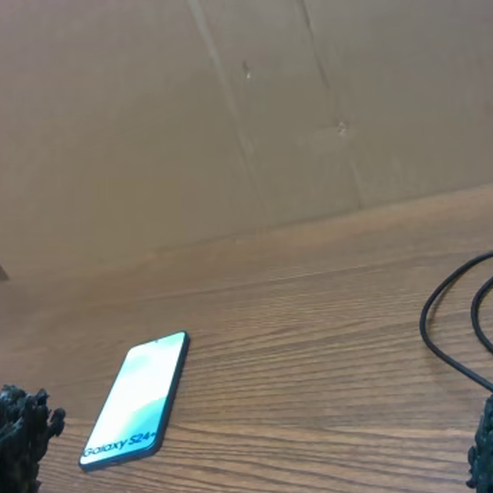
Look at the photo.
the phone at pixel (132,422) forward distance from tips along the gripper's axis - 22.6 cm
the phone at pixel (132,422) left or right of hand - left
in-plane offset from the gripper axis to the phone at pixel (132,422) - 11.9 cm to the left and 23.6 cm down
